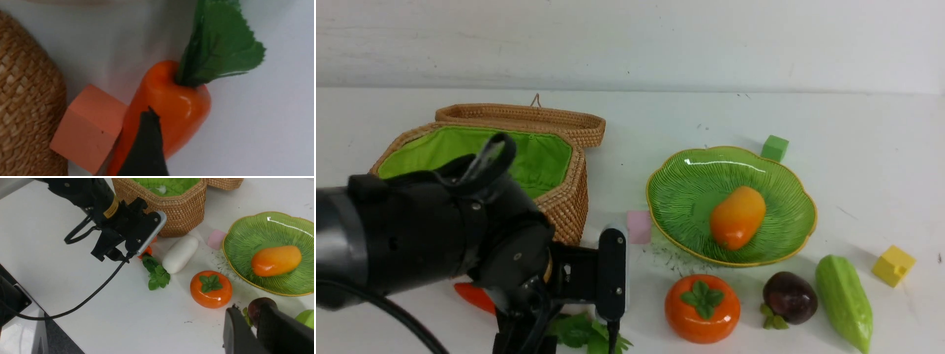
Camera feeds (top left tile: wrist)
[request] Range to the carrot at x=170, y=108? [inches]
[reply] About 6.0 inches
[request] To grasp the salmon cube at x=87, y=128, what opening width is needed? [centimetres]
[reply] About 3.2 centimetres
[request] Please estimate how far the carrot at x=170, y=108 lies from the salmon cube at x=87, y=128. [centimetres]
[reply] About 5.0 centimetres
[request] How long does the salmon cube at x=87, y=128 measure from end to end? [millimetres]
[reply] About 45 millimetres
